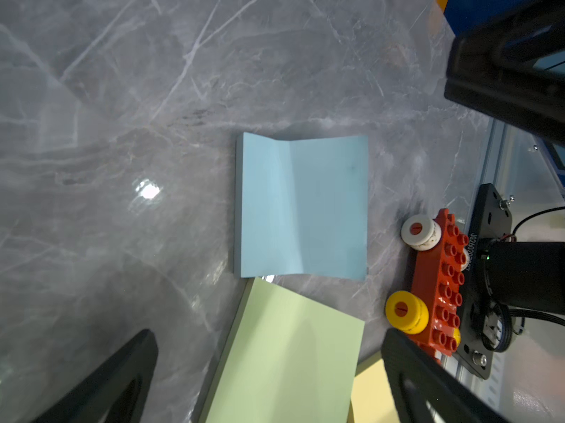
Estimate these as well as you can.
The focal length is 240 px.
The creased top sheet seen at column 301, row 205 is at a depth of 150 millimeters.
The photo places the surface at column 2, row 347 at a depth of 87 millimeters.
Seen from the camera, the surface at column 501, row 280 lies further off than the surface at column 144, row 330 by about 161 millimeters.
Measured in 3D, the distance from the surface at column 501, row 280 to the creased top sheet seen at column 301, row 205 is 235 millimeters.
From the lens, the surface at column 293, row 163 is about 149 millimeters away.
From the lens, the surface at column 535, row 160 is about 430 millimeters away.
